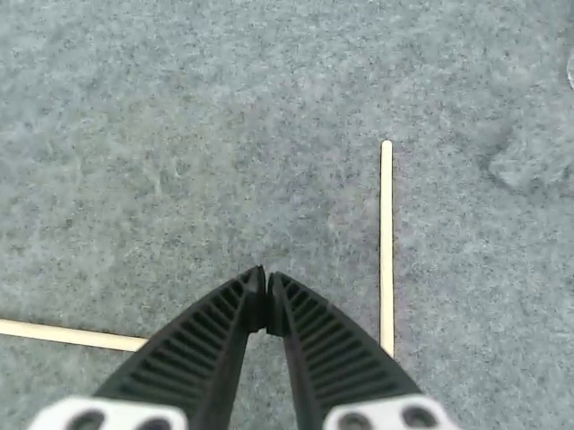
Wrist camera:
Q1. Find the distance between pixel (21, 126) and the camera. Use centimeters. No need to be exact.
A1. About 21 cm from the camera.

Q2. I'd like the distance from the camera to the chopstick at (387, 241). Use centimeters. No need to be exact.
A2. 20 cm.

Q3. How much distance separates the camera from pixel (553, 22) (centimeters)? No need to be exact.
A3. 26 cm, roughly.

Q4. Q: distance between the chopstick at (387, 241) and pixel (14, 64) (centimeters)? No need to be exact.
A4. Close to 22 cm.

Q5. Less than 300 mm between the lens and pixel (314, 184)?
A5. Yes

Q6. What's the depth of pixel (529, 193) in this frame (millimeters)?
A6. 212 mm.

